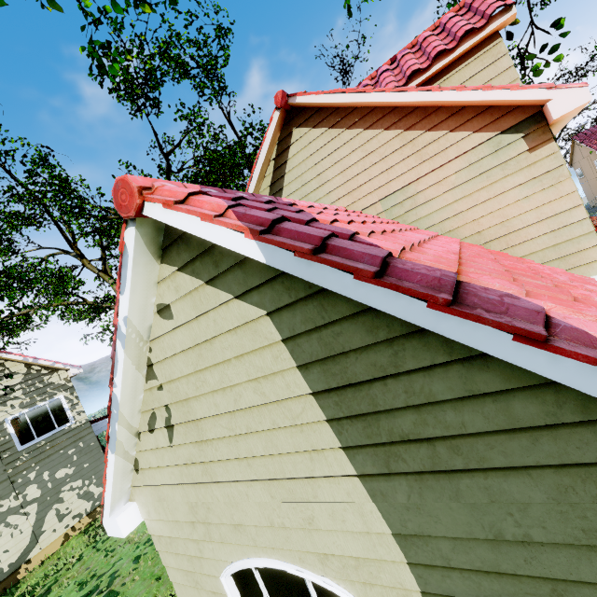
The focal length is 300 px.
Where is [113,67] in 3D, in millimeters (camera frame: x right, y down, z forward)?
(-4173, -5203, 6727)

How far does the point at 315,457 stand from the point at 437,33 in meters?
8.47

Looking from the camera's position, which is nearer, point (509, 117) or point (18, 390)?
point (509, 117)

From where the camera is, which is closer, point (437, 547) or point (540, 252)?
point (437, 547)

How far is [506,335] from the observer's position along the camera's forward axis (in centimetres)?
148

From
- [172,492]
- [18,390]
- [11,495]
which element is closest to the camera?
[172,492]

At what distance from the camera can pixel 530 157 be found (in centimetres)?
529

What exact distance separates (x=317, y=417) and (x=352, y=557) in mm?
1342

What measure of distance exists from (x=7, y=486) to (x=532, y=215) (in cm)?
1835

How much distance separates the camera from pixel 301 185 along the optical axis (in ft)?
24.3

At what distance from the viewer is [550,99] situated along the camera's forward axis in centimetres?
482

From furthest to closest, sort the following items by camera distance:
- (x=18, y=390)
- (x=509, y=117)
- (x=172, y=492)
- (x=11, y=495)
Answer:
(x=18, y=390) > (x=11, y=495) > (x=509, y=117) > (x=172, y=492)

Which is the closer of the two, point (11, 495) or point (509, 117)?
point (509, 117)

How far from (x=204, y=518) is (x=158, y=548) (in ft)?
5.00

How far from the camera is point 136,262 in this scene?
2.79 meters

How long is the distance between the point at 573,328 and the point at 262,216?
1907 mm

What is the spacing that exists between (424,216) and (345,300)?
504 centimetres

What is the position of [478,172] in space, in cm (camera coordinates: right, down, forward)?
(344, -241, 568)

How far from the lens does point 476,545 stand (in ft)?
6.84

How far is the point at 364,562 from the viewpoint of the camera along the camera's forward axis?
2.59m

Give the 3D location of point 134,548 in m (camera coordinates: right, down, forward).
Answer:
(-5.21, 7.93, 9.49)

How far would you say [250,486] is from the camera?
3111 millimetres

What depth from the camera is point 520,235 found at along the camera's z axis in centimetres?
560
